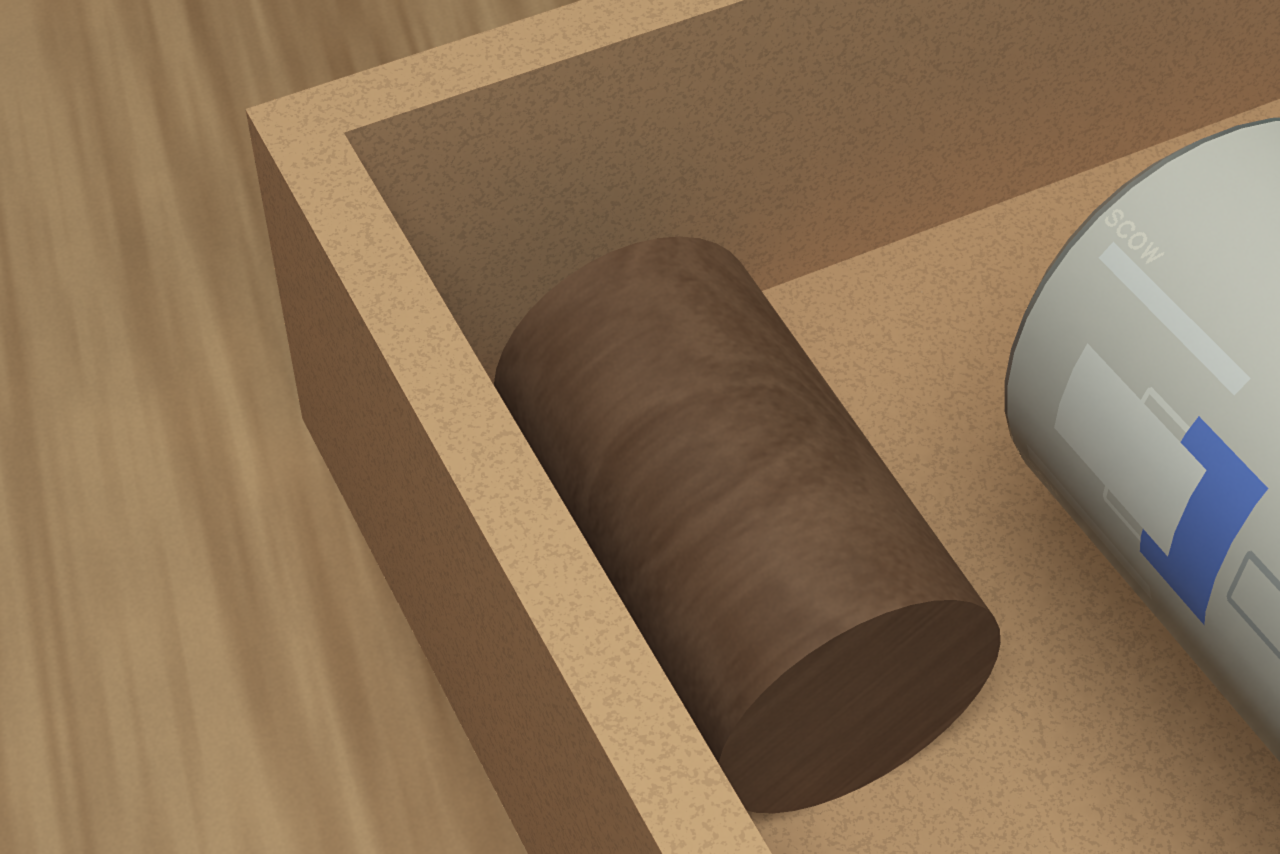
Say the depth of the spot at column 597, row 230. Measure in cm. Number only.

39.6

Tell me how far into the scene the cylinder at column 745, row 523 sits, measured from the camera. Measure in cm. Number only.

33.7

How far from the cylinder at column 745, row 523 is the spot at column 461, row 308 in cm? Number only.

8.1

Say which is nearer to the lens: the spot at column 342, row 155 or the spot at column 1189, row 50.

spot at column 342, row 155

Is distance camera to the spot at column 864, row 530 smaller than 10 cm? Answer yes or no.

No

Quick check: how far is the spot at column 597, row 230 from the spot at column 342, row 155 in cm? Number only.

6.0

Using depth, how far is the spot at column 864, row 530 from the spot at column 1189, row 50 in cm? Number only.

15.0

